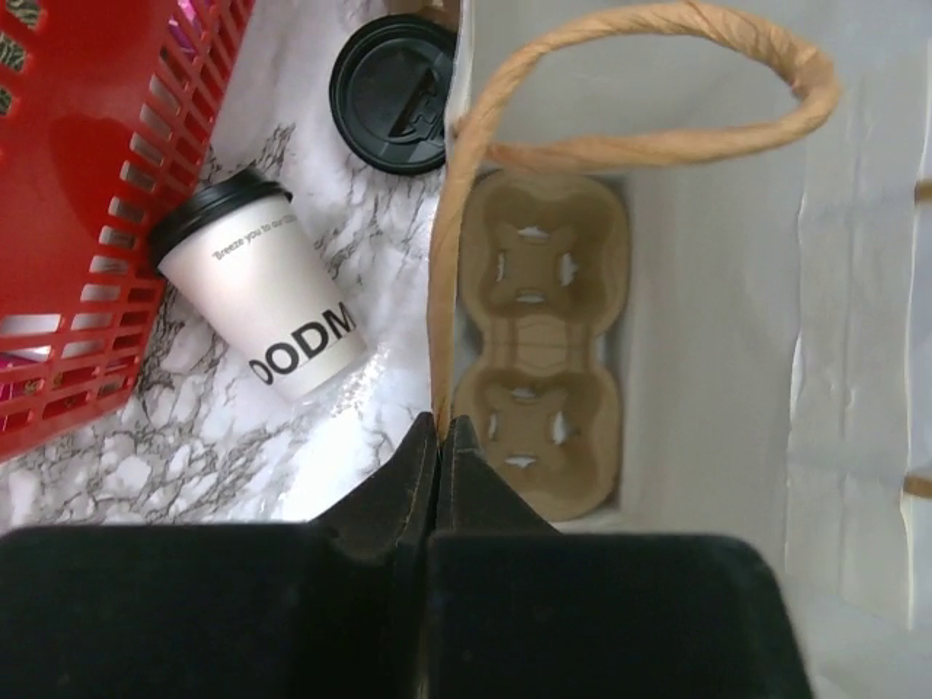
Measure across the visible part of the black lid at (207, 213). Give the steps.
True size ≈ 7.4 cm
Endpoints: (149, 243), (272, 180)
Size in pixels = √((272 - 149)² + (243 - 180)²) = 138 px
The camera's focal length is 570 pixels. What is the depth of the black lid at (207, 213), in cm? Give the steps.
Depth = focal length · true size / size in pixels = 570 · 7.4 / 138 = 30.6 cm
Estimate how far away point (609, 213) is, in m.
0.34
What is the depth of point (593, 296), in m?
0.35
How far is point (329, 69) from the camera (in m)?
0.38
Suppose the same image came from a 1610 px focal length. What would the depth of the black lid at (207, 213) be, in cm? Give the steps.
Depth = focal length · true size / size in pixels = 1610 · 7.4 / 138 = 86.3 cm
